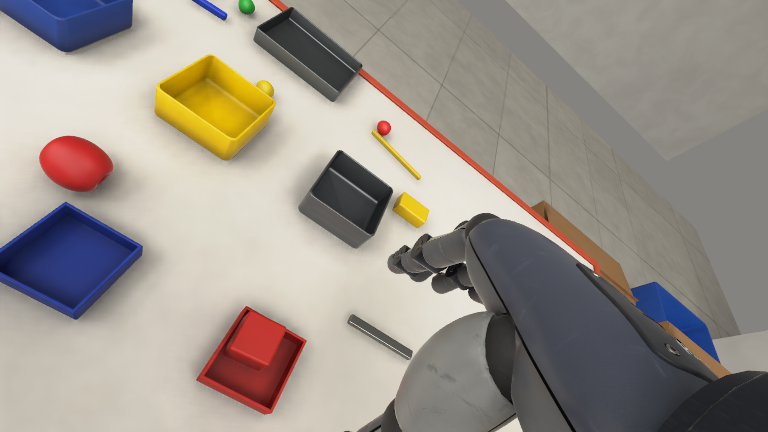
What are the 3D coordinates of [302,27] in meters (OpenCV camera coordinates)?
(-0.151, -0.348, 0.638)

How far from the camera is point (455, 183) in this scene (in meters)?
0.684

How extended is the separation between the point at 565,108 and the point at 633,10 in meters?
1.979

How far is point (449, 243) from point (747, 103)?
722.9 centimetres

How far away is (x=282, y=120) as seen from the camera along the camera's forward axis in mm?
514

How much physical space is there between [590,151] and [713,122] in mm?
3137

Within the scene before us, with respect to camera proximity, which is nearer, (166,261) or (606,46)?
(166,261)

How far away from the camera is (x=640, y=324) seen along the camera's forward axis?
0.258 ft

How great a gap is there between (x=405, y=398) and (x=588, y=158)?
13.844ft

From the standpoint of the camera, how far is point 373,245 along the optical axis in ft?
1.629

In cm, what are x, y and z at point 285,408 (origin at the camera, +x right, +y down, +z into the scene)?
(-9.7, 18.9, 34.0)

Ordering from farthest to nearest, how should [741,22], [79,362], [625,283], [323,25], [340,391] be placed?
1. [741,22]
2. [323,25]
3. [625,283]
4. [340,391]
5. [79,362]

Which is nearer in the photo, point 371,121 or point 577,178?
point 371,121

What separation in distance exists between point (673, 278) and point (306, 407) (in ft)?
13.784

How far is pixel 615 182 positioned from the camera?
378.2cm

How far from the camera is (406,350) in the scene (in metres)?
0.436

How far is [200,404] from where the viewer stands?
305 mm

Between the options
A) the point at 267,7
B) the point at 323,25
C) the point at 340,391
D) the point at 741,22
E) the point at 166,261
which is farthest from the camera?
the point at 741,22

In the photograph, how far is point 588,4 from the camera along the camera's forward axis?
185.38 inches

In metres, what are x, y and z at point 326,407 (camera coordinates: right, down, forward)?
(-0.060, 0.200, 0.361)

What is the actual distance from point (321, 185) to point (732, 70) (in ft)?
22.126

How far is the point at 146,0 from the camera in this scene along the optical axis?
481 millimetres

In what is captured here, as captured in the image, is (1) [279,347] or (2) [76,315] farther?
(1) [279,347]
